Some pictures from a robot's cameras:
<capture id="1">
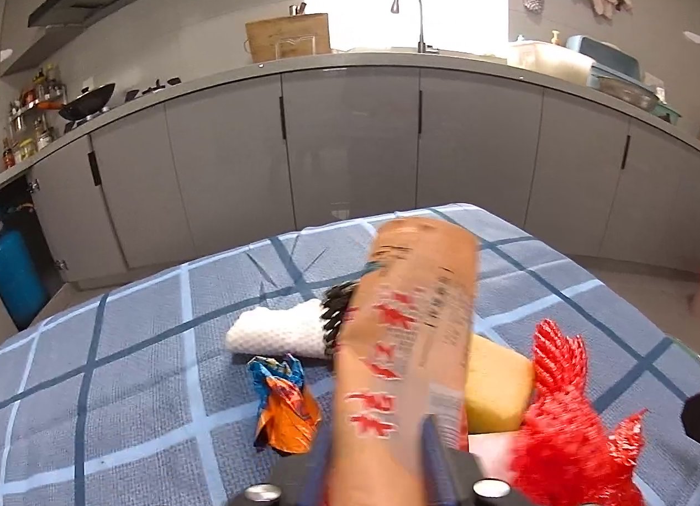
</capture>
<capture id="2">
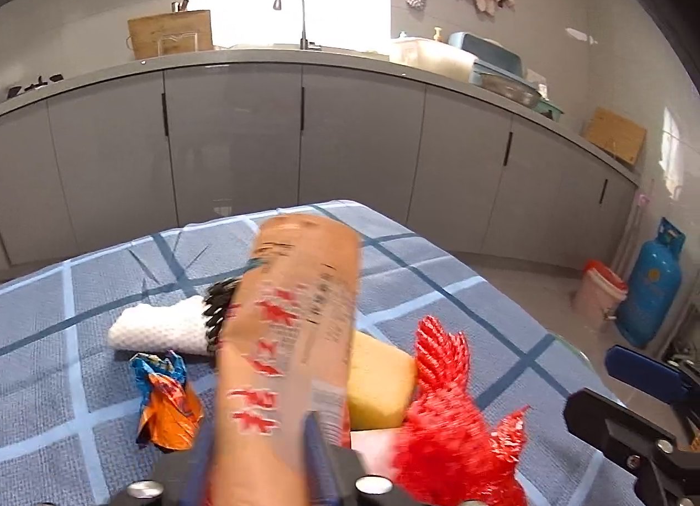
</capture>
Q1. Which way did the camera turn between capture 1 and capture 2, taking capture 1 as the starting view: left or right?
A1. right

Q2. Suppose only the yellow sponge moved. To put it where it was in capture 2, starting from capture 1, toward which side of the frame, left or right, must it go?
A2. left

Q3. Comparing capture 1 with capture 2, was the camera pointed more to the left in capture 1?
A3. yes

